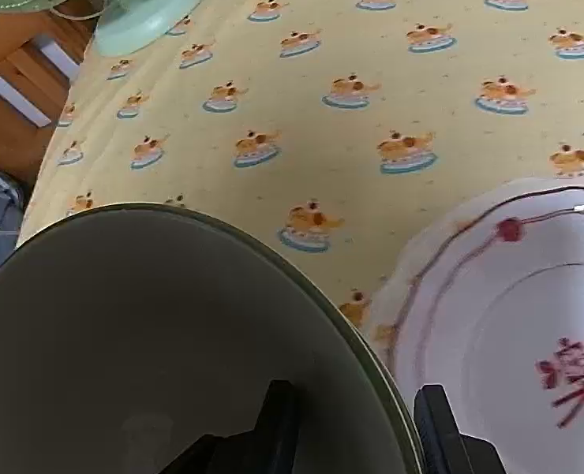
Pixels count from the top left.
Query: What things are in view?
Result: A dark round object, a plate, a tablecloth, a pale green object and black gripper fingers
Query: How far off is the point at (169, 367) from whoever took this picture, in inches?
Result: It's about 5.2 inches away.
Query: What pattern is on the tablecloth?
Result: Small repeated orange and blue pictures on yellow
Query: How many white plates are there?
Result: One
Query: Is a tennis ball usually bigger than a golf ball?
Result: Yes, it's bigger
